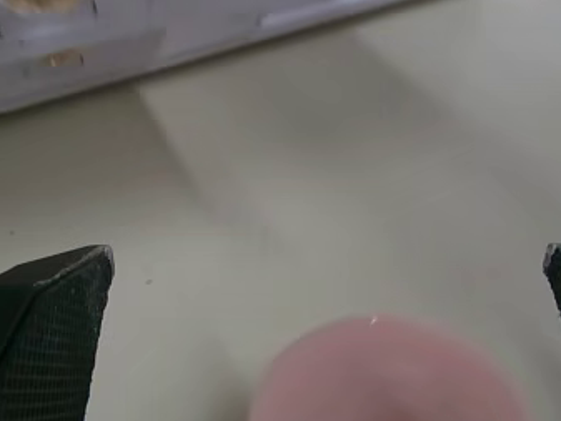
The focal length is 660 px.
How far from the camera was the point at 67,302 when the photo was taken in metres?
0.08

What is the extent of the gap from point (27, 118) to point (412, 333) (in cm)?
14.6

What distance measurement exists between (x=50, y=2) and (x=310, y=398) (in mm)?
91

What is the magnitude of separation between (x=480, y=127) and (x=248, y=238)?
0.279ft

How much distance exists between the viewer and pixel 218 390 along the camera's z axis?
0.14m

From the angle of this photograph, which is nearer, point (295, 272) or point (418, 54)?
point (295, 272)

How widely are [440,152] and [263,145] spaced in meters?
0.05

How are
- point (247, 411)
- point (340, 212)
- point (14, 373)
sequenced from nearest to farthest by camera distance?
point (14, 373)
point (247, 411)
point (340, 212)

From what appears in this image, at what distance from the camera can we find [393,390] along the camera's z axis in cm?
13.2

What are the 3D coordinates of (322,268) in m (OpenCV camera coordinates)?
(0.010, 0.014, 0.164)

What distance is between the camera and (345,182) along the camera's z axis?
190mm

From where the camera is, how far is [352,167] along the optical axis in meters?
0.20

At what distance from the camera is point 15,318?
7.0cm

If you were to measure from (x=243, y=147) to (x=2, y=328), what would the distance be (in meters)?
0.14

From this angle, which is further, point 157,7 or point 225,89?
point 225,89

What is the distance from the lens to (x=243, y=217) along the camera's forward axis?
7.14 inches

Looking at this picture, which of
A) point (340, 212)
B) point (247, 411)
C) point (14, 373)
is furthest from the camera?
point (340, 212)

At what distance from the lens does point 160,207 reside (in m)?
0.18

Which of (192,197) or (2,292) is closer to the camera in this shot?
(2,292)

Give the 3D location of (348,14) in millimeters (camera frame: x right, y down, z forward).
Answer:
(26, -76, 251)

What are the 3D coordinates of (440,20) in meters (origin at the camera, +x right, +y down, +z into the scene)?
(0.063, -0.075, 0.256)

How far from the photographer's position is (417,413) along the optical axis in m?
0.13
